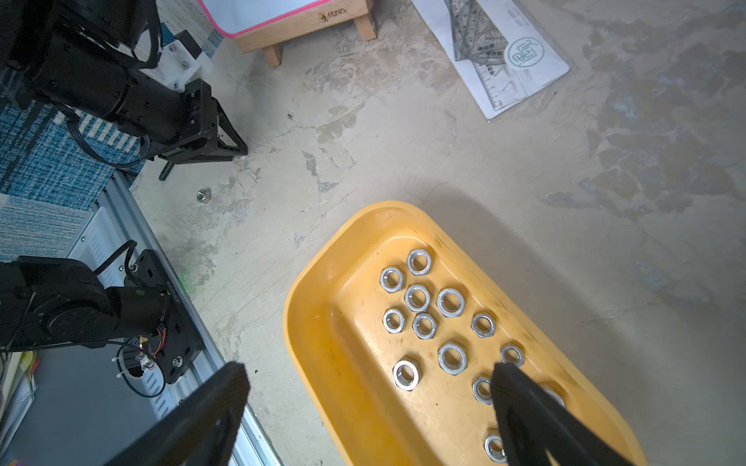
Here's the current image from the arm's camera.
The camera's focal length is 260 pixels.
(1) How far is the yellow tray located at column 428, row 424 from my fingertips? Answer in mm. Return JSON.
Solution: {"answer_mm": 190}
